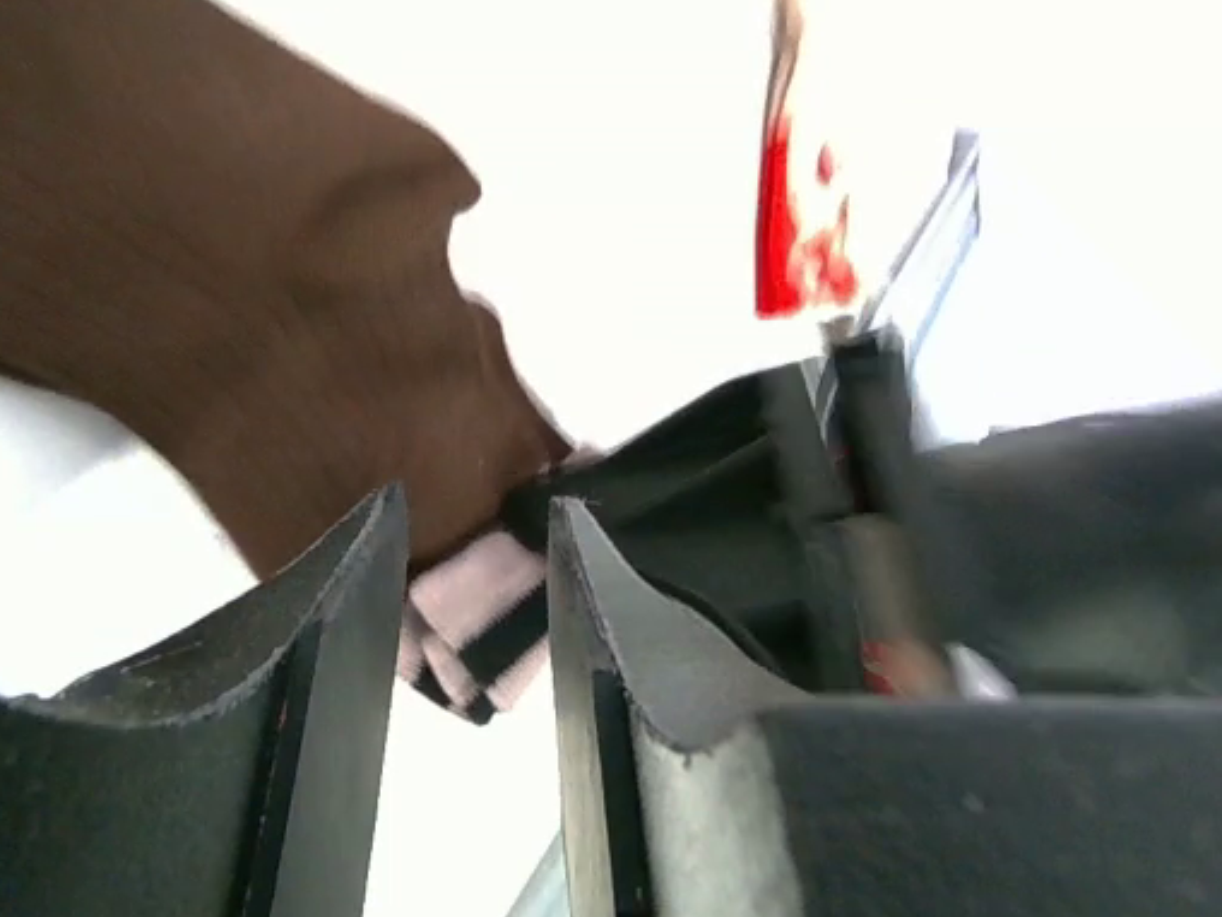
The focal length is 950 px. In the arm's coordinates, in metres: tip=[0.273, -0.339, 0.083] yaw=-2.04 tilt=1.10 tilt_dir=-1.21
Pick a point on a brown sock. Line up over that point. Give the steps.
Brown sock: at (32, 167)
Going straight down, the gripper lands at: (218, 455)
Gap right in the image ≈ -0.035 m
Gap up in the image ≈ 0.054 m
Image right, in the arm's axes = (cos(yaw), sin(yaw)) = (cos(-2.04), sin(-2.04)) = (-0.452, -0.892)
Image up, in the arm's axes = (-sin(yaw), cos(yaw)) = (0.892, -0.452)
Move = gap right × image right + gap up × image up = -0.035 × (-0.452, -0.892) + 0.054 × (0.892, -0.452) = (0.064, 0.007) m
New position = tip + move = (0.273, -0.339) + (0.064, 0.007) = (0.337, -0.332) m
Length of the move = √(0.064² + 0.007²) = 0.064 m
Lined up to begin with (within 0.02 m)? 0.064 ≥ 0.02, so no
